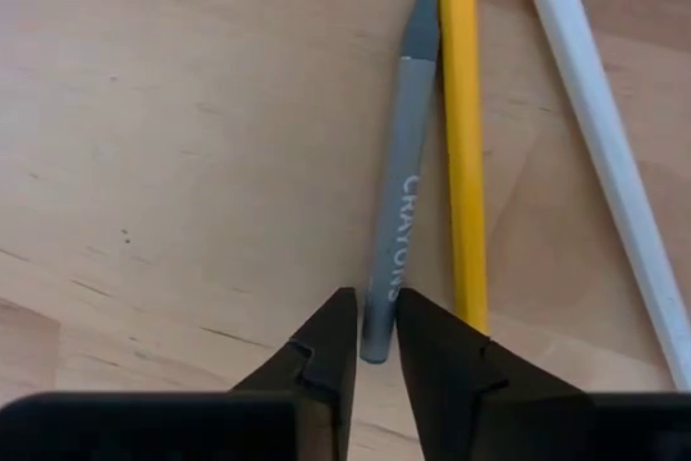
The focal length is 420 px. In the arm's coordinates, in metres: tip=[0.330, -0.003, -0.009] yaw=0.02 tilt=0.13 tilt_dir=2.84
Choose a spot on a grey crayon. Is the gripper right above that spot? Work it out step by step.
Grey crayon: at (399, 219)
Going straight down, the gripper lands at: (382, 303)
Offset right in the picture ≈ 0.002 m
Offset up in the picture ≈ 0.025 m
Picture right, in the arm's axes = (cos(yaw), sin(yaw)) = (cos(0.02), sin(0.02)) = (1.000, 0.020)
Picture up, in the arm's axes = (-sin(yaw), cos(yaw)) = (-0.020, 1.000)
Move = offset right × picture right + offset up × picture up = 0.002 × (1.000, 0.020) + 0.025 × (-0.020, 1.000) = (0.002, 0.025) m
Goal = tip + move = (0.330, -0.003) + (0.002, 0.025) = (0.332, 0.022) m
Length of the move = √(0.002² + 0.025²) = 0.025 m
Lined up (within 0.02 m)? 0.025 ≥ 0.02, so no
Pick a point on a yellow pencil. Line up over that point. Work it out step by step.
Yellow pencil: at (463, 179)
Going straight down, the gripper lands at: (382, 303)
Offset right in the picture ≈ 0.017 m
Offset up in the picture ≈ 0.035 m
Picture right, in the arm's axes = (cos(yaw), sin(yaw)) = (cos(0.02), sin(0.02)) = (1.000, 0.020)
Picture up, in the arm's axes = (-sin(yaw), cos(yaw)) = (-0.020, 1.000)
Move = offset right × picture right + offset up × picture up = 0.017 × (1.000, 0.020) + 0.035 × (-0.020, 1.000) = (0.016, 0.035) m
Goal = tip + move = (0.330, -0.003) + (0.016, 0.035) = (0.346, 0.032) m
Length of the move = √(0.016² + 0.035²) = 0.038 m
Lined up before the move (within 0.02 m)? 0.038 ≥ 0.02, so no
